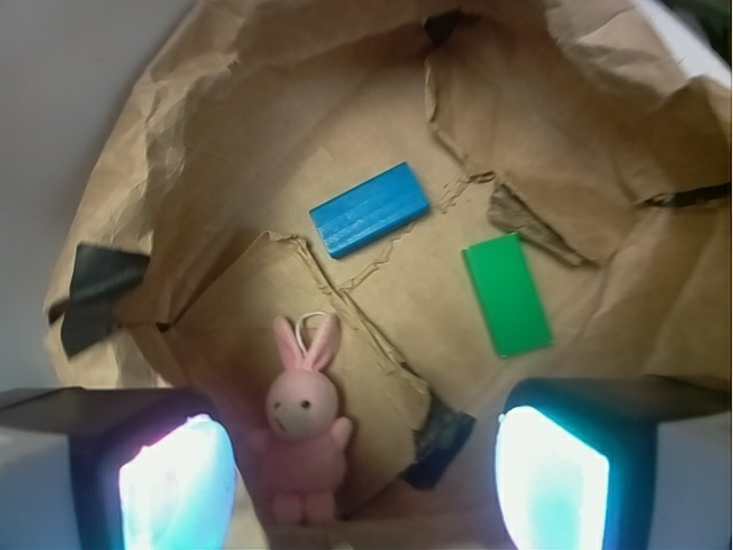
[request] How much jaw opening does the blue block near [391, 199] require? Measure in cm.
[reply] about 3.2 cm
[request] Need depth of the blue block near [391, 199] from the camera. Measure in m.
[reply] about 0.211 m
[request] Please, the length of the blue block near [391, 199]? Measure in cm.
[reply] about 6.1 cm
